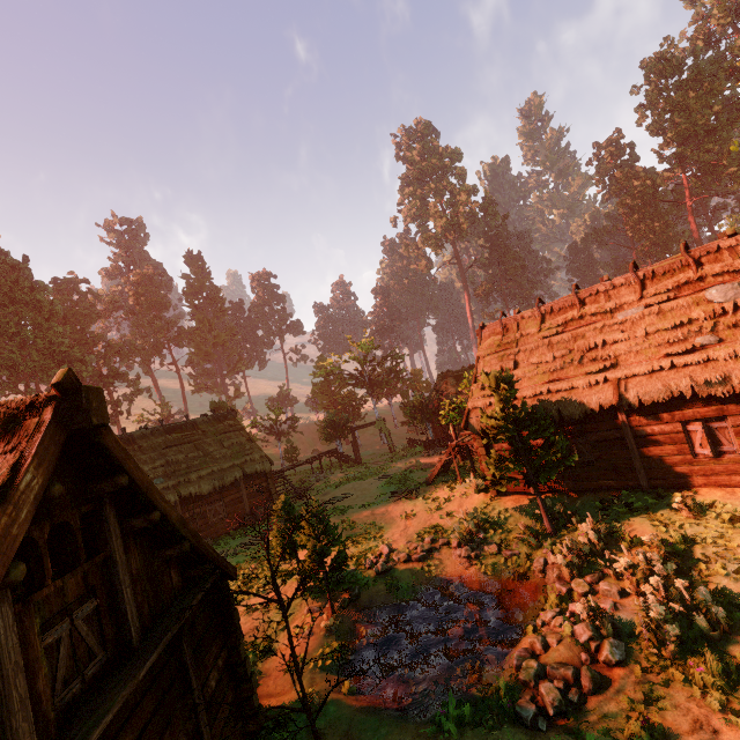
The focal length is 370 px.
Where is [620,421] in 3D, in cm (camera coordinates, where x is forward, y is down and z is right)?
(1323, 184, 895)

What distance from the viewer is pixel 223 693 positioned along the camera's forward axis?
305 inches

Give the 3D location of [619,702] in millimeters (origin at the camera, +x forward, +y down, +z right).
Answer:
(7008, 6296, 4719)

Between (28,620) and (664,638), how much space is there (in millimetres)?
10886

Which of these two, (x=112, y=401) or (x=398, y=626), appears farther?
(x=112, y=401)

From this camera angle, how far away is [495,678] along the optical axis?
8.63 meters

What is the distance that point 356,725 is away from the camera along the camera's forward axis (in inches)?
316

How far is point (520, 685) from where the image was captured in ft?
25.7

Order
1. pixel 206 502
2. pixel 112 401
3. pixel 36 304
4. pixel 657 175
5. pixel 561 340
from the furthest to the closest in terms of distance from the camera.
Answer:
pixel 657 175, pixel 112 401, pixel 36 304, pixel 206 502, pixel 561 340

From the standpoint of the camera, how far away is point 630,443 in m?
13.1

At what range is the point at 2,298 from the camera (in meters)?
39.1

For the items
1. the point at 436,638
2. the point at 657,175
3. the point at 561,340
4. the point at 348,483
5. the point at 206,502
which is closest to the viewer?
the point at 436,638

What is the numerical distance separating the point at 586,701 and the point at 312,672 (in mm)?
6609

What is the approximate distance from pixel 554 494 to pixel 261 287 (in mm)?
65165

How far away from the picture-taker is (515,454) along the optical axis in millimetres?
14461

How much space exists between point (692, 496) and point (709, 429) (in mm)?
2199

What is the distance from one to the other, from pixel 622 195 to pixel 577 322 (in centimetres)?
6068

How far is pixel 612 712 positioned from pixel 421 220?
7399 centimetres

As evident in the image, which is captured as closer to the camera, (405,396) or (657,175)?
(405,396)

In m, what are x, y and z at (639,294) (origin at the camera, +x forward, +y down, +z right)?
(14.58, -2.98, 10.64)

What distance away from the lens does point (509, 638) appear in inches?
395

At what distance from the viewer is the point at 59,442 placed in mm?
4852

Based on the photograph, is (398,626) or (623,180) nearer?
(398,626)
